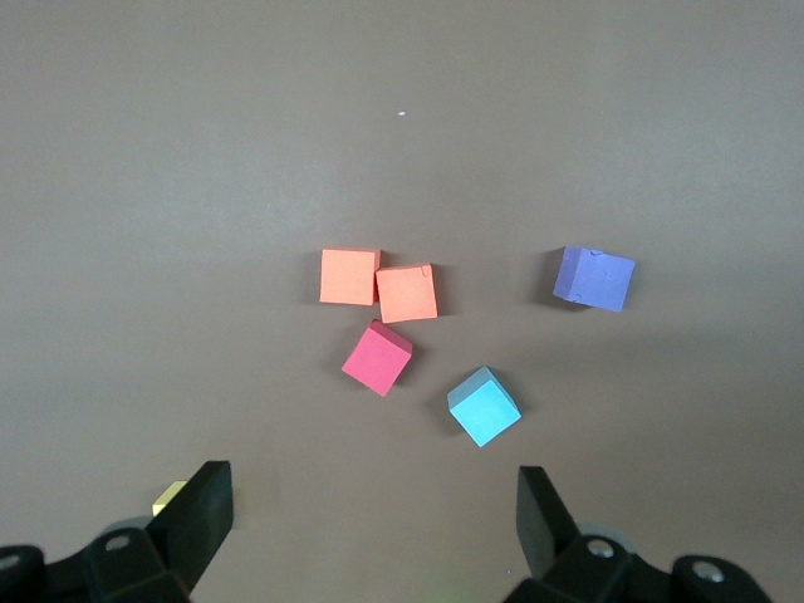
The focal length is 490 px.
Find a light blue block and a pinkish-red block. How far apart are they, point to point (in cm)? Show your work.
Light blue block: pixel (484, 408), depth: about 56.2 cm
Pinkish-red block: pixel (381, 354), depth: about 56.1 cm
Offset across the image: about 13.4 cm
Depth offset = 56.2 - 56.1 = 0.1 cm
Straight-line distance = sqrt(offset across the image^2 + depth offset^2) = sqrt(13.4^2 + 0.1^2) = 13.4 cm
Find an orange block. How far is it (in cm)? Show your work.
Position in the image: (406, 288)
Edge pixels: (379, 296), (433, 290)
Size in the image = sqrt((433 - 379)^2 + (296 - 290)^2) = 54 px
True size: about 6.1 cm
Distance from the camera = focal length * true size / size in the image = 490 * 6.1 / 54 = 55.4 cm
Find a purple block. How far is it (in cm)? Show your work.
Position in the image: (593, 277)
Edge pixels: (560, 269), (627, 287)
Size in the image = sqrt((627 - 560)^2 + (287 - 269)^2) = 69 px
True size: about 7.5 cm
Distance from the camera = focal length * true size / size in the image = 490 * 7.5 / 69 = 53.3 cm
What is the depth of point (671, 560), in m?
0.645
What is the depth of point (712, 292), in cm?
59.3
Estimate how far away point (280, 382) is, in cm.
62.9
